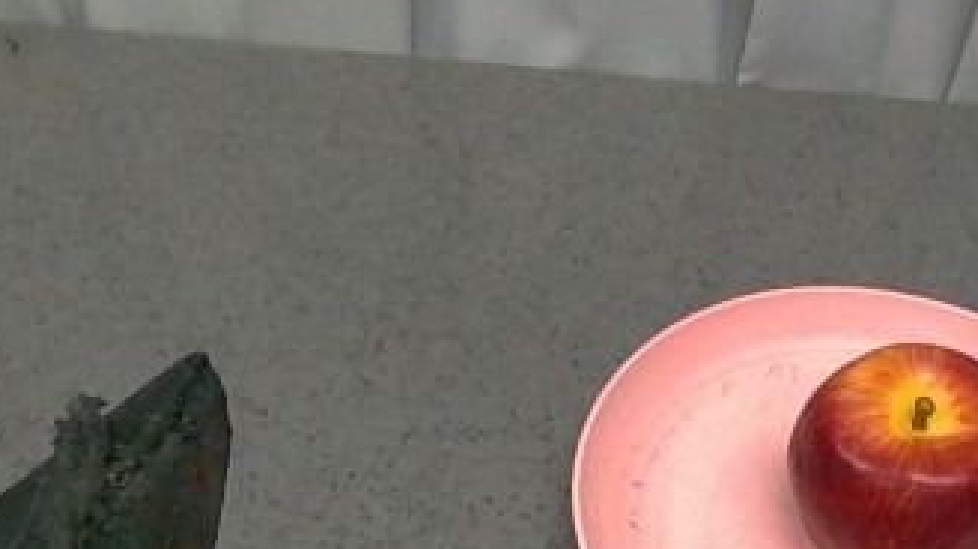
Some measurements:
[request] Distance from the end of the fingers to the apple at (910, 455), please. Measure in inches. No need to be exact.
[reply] 12in
